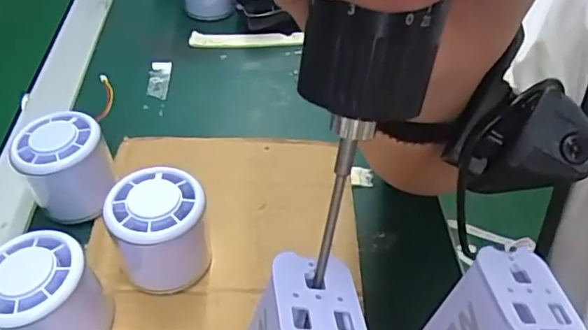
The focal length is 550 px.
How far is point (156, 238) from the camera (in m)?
0.31
